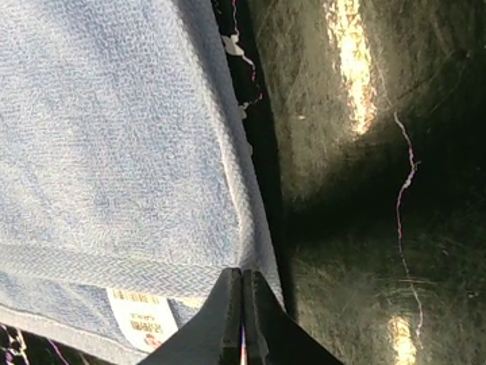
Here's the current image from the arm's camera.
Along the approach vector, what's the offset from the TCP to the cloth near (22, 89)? Approx. 5.6 cm
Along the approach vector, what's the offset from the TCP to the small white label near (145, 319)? Approx. 1.7 cm
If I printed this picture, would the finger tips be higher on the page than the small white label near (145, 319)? Yes
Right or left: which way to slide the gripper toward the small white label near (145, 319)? Left
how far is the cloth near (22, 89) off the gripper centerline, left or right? Left: 6.9 cm
